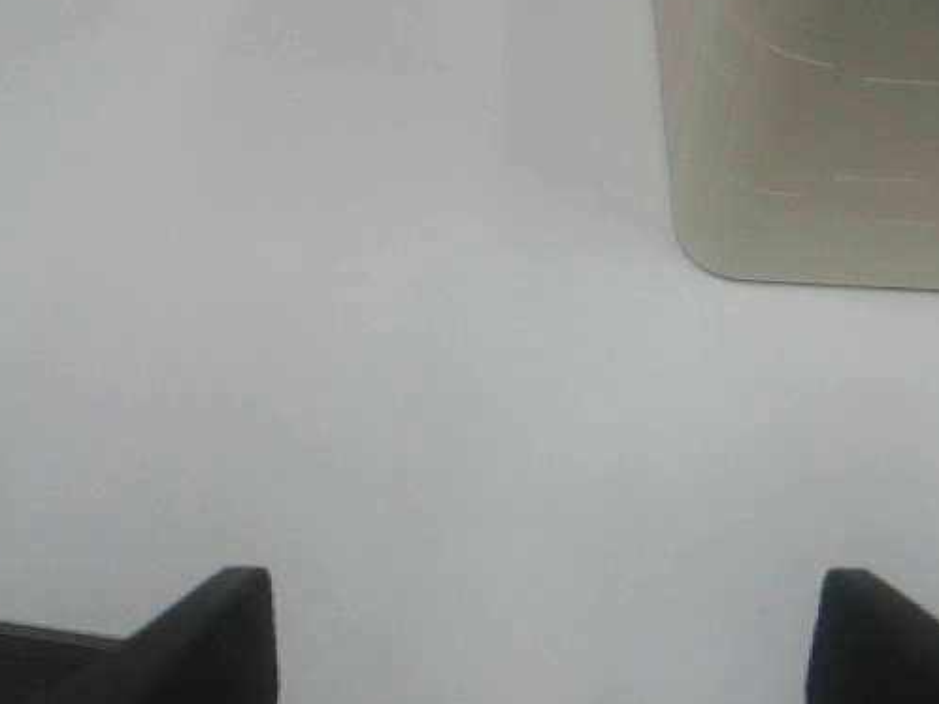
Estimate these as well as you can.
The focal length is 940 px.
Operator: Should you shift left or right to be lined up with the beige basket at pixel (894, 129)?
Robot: right
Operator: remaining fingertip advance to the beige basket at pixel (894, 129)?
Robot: 27.6 centimeters
